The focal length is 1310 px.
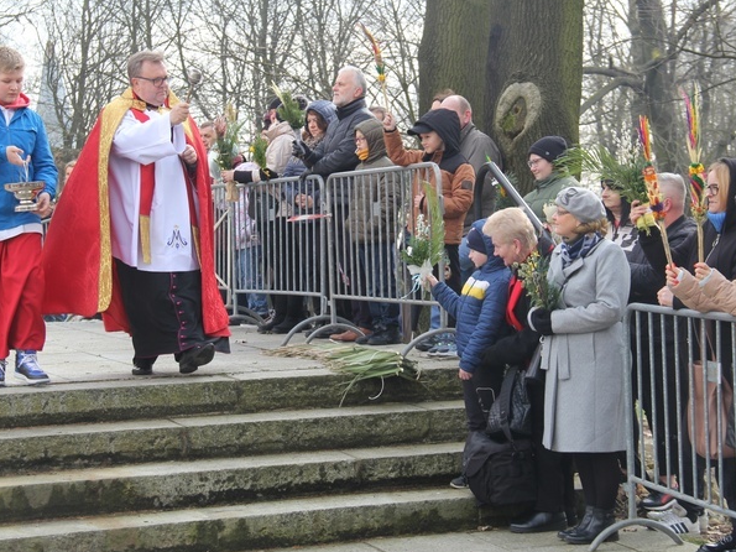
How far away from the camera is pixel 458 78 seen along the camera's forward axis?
13380 mm

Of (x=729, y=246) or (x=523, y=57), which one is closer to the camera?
(x=729, y=246)

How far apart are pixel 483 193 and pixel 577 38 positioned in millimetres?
3579

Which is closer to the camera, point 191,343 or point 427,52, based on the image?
point 191,343

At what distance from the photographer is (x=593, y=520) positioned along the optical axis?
6609mm

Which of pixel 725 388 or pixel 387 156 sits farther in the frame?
pixel 387 156

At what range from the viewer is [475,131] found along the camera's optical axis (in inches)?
367

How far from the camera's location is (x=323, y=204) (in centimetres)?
1012

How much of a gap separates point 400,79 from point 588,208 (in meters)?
17.7

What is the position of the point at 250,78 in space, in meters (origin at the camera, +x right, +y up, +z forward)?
(-2.62, 4.40, 29.37)

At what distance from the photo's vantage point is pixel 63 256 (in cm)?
806

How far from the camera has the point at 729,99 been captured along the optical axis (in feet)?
92.0

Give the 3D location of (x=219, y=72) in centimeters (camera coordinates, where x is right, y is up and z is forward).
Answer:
(-334, 459, 2968)

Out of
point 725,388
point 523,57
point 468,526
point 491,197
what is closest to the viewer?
point 725,388

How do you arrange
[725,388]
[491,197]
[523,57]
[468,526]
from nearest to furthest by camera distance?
[725,388] < [468,526] < [491,197] < [523,57]

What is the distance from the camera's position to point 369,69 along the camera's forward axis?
24430 mm

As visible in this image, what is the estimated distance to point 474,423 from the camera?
7.14m

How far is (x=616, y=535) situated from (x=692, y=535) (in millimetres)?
481

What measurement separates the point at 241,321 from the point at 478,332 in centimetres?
530

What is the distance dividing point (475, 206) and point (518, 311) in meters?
2.20

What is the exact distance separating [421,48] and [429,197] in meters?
5.89

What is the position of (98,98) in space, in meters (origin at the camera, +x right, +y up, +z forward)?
(-6.81, 4.48, 33.33)

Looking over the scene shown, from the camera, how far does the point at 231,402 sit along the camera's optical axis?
761 cm
